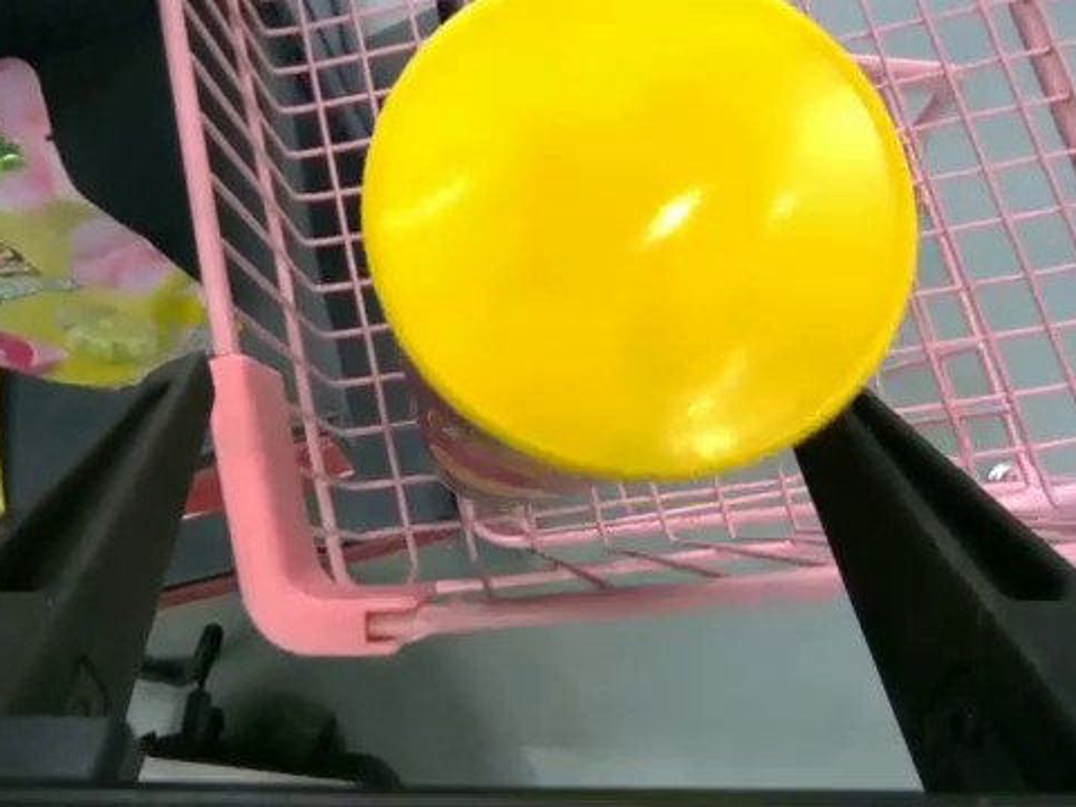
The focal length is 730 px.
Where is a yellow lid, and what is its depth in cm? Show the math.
Location: (639, 198)
Edge pixels: (366, 239), (915, 239)
Apparent size = 915 - 366 = 549 px
Physical size ≈ 6.4 cm
Depth = focal length * physical size / apparent size = 730 * 6.4 / 549 = 8.5 cm
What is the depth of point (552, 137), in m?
0.086
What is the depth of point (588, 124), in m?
0.086
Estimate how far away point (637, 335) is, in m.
0.084
